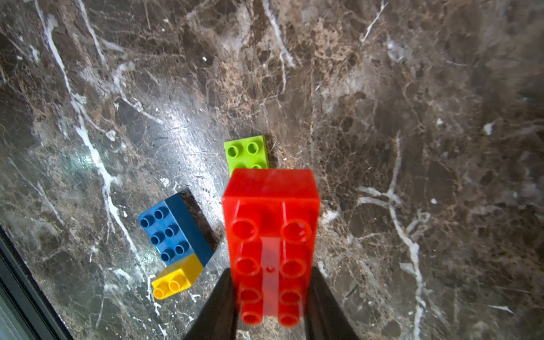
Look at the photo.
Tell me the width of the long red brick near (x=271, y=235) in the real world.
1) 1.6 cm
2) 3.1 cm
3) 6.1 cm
2
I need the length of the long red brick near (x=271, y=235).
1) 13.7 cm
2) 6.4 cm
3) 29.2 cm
2
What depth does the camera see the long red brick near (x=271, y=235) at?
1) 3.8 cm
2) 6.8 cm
2
